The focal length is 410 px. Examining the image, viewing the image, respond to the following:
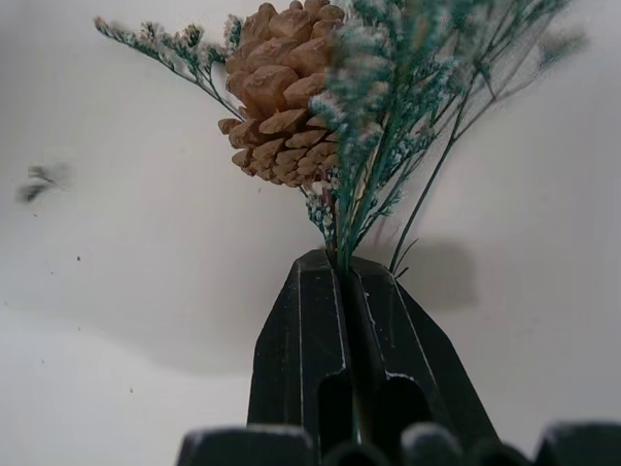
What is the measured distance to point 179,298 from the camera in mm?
112

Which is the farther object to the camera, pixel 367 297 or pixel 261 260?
pixel 261 260

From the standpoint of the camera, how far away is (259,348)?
2.64 inches

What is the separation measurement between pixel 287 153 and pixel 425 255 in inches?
1.82

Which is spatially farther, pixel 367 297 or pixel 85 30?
pixel 85 30

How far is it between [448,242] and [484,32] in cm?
5.0

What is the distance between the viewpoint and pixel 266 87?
0.273 ft

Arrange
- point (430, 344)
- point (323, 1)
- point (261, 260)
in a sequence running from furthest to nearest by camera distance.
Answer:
point (261, 260) → point (323, 1) → point (430, 344)

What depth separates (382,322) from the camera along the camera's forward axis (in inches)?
2.66

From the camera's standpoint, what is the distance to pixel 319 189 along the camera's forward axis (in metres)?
0.094

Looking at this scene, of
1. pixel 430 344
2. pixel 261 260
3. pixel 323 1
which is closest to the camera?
pixel 430 344

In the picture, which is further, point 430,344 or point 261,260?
point 261,260

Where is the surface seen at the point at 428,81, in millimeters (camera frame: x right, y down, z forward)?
(24, -31, 83)

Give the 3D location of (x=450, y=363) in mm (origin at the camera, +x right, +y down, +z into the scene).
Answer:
(22, 20, 64)

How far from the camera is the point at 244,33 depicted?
0.305ft

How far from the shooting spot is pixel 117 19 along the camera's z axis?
0.359ft

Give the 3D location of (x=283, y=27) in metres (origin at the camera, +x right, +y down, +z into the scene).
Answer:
(-0.006, -0.043, 0.085)

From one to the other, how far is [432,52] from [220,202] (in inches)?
2.48

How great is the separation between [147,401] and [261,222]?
6.0cm

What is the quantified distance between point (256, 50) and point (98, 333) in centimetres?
8.9

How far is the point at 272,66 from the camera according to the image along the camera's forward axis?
0.084 m

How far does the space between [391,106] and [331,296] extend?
0.131 ft

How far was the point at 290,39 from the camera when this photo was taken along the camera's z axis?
0.274ft
